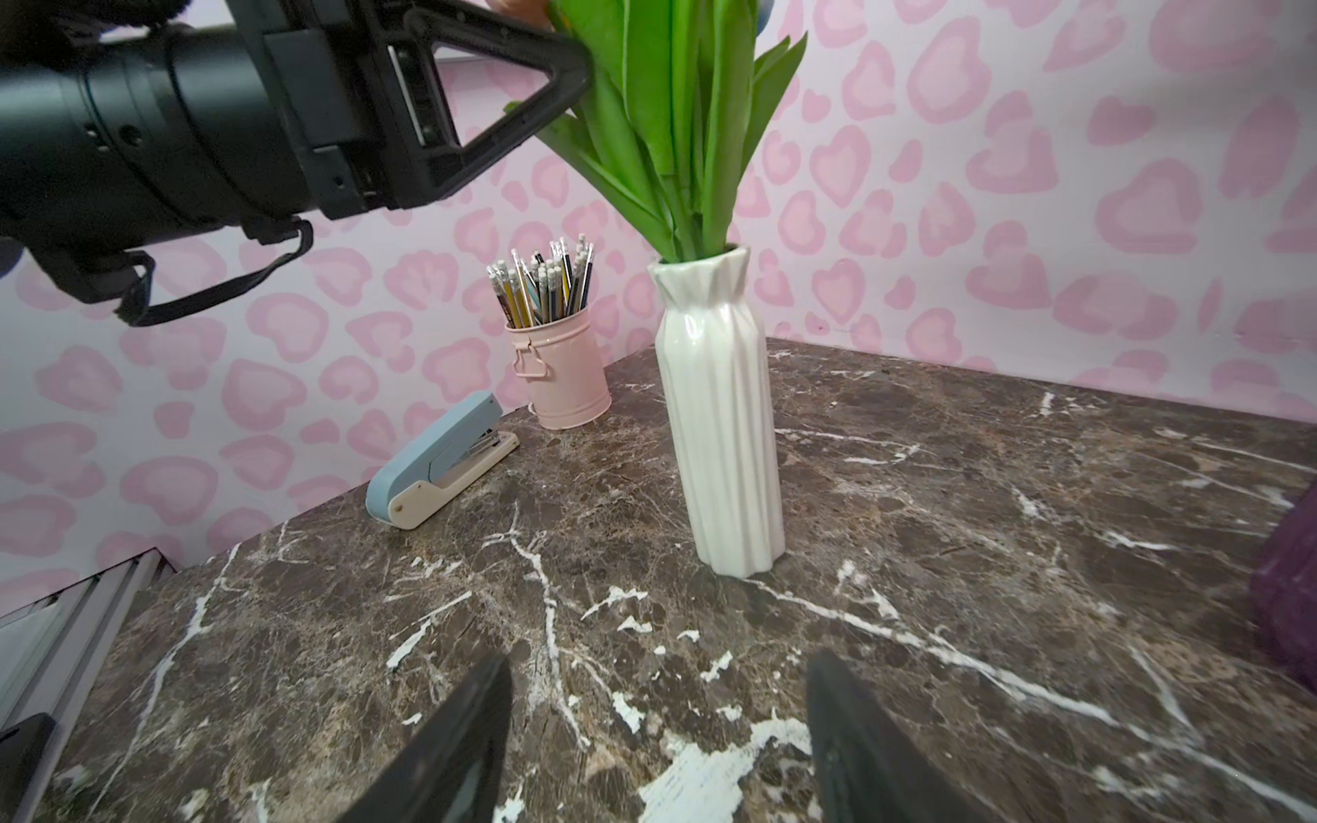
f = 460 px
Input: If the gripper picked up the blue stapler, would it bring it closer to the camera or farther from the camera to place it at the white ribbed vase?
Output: closer
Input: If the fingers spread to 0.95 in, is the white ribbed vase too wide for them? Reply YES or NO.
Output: YES
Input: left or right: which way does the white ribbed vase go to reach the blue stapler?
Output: left
